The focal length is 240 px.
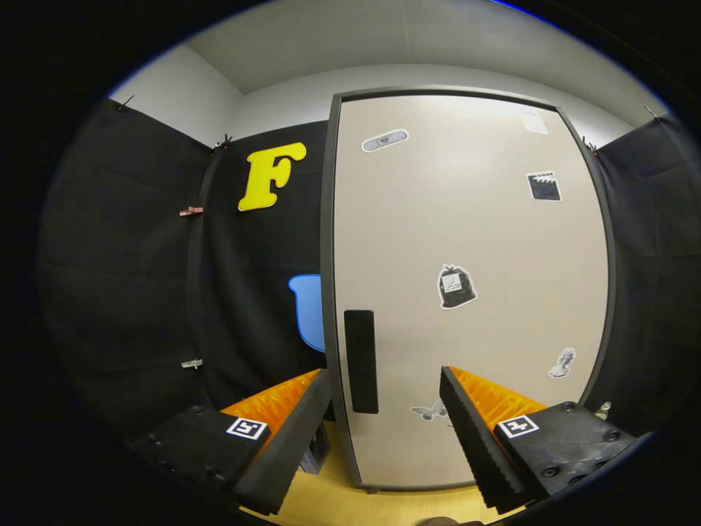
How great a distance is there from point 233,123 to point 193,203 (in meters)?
0.539

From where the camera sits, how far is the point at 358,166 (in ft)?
0.869

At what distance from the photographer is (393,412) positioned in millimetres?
228

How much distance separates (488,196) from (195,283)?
0.933m

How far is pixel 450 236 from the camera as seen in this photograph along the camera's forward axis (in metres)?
0.227

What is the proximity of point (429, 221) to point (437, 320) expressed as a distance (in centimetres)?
11.7

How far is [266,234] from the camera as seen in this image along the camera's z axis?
0.775 metres

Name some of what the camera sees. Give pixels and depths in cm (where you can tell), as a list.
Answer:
- dark vertical handle (361, 360): 24.4 cm
- light wooden floor (350, 504)
- shoe cabinet (466, 241): 22.1 cm

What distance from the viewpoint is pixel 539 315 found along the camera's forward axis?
19.0 centimetres

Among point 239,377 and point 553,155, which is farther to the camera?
point 239,377

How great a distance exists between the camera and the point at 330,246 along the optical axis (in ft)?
0.873

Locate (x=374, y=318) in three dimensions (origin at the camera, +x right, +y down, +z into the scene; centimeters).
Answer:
(2.5, 6.6, 24.4)

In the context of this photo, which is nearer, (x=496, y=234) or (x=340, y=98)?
(x=496, y=234)

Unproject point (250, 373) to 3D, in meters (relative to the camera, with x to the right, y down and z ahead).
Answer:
(-0.383, 0.452, 0.738)

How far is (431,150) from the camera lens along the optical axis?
0.786ft

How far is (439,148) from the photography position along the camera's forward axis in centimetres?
23.7

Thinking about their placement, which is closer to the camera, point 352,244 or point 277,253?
point 352,244

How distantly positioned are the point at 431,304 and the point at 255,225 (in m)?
0.724
